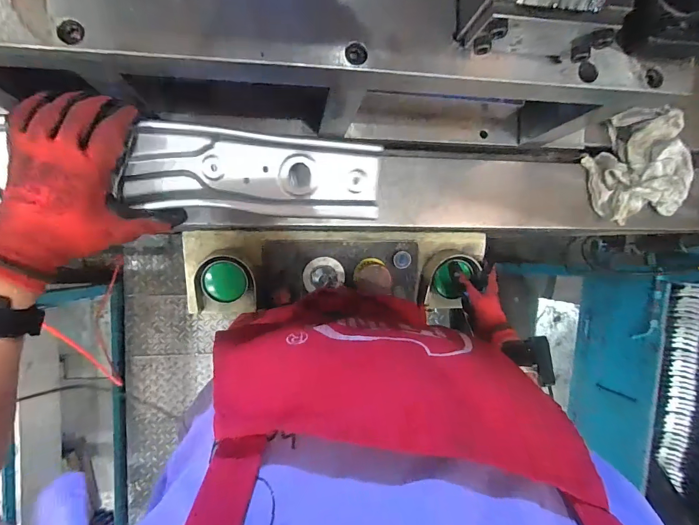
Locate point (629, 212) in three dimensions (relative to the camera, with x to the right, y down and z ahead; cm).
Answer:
(45.9, -8.1, 61.4)

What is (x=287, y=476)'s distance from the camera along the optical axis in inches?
7.11

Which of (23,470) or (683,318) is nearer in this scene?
(23,470)

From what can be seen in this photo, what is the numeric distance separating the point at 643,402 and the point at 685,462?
0.209 meters

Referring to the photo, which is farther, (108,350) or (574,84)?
(108,350)

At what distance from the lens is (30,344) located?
89.1cm

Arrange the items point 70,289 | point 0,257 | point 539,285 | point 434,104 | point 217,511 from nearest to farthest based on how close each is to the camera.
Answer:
1. point 217,511
2. point 0,257
3. point 434,104
4. point 70,289
5. point 539,285

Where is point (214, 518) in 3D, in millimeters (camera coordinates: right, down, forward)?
(-60, 114, 158)

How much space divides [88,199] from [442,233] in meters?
0.488

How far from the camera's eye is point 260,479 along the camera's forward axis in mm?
177

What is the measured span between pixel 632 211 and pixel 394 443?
0.630 meters

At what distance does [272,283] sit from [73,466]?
48.68 inches

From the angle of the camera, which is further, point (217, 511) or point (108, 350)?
point (108, 350)

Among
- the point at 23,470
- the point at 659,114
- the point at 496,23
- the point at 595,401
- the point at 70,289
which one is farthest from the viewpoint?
the point at 70,289

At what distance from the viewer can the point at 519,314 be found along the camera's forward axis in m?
1.537

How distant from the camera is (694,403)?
0.883m

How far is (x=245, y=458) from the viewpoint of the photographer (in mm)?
181

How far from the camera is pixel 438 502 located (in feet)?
0.597

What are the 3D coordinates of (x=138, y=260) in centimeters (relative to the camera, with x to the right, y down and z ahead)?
(-74.4, -0.7, 126.0)

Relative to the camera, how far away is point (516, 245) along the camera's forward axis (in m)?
1.482

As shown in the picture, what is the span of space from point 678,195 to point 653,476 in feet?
2.068

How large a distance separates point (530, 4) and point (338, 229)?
0.365 metres

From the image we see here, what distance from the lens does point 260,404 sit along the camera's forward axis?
0.673 ft
